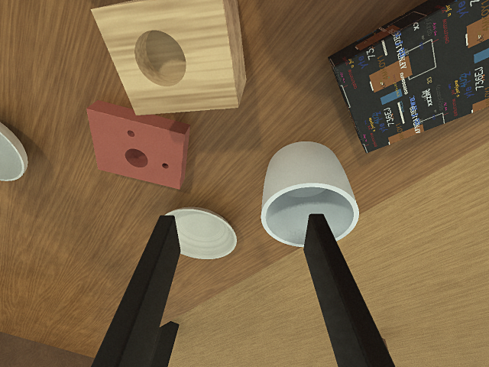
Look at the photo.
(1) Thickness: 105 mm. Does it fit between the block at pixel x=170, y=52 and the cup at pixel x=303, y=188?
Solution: nope
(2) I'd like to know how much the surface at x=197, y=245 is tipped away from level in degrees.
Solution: ~41°
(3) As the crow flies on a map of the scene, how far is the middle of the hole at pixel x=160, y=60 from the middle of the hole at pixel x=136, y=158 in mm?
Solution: ~117 mm
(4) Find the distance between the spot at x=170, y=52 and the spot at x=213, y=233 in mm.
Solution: ~232 mm
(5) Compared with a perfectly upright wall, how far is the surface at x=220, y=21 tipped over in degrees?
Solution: ~90°
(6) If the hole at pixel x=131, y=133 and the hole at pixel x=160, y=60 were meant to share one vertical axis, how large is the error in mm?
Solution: ~93 mm
